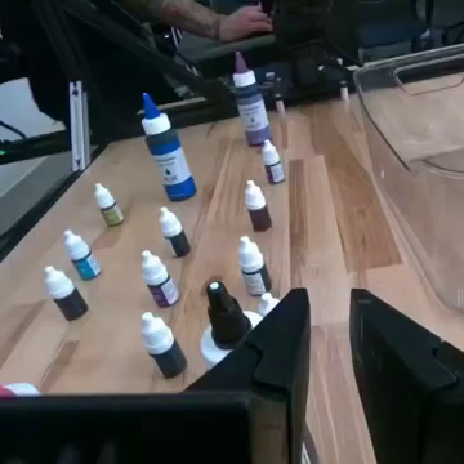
How far do the fingertips need to slide left or right to match up with the white cap at (255, 201), in millimeters?
Answer: Around 45 mm left.
How far ahead, along the approach direction, is the white cap at (255, 201) from the gripper fingers, in millimeters?
Answer: About 268 mm along the axis.
